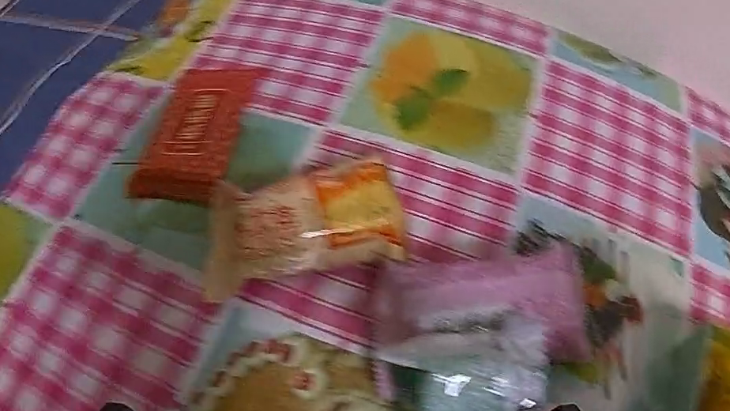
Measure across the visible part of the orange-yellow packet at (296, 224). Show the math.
Real span ≈ 9.2 cm
Opposite edges: (210, 244), (399, 201)
Span in the image = √((399 − 210)² + (244 − 201)²) = 194 px
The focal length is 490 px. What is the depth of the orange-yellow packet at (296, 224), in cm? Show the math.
Depth = focal length × real span / span in the image = 490 × 9.2 / 194 = 23.2 cm
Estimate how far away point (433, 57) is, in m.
0.310
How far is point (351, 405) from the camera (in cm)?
21.4
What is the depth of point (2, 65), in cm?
34.5
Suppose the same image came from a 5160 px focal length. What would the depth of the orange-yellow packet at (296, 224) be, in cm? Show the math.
Depth = focal length × real span / span in the image = 5160 × 9.2 / 194 = 244.7 cm
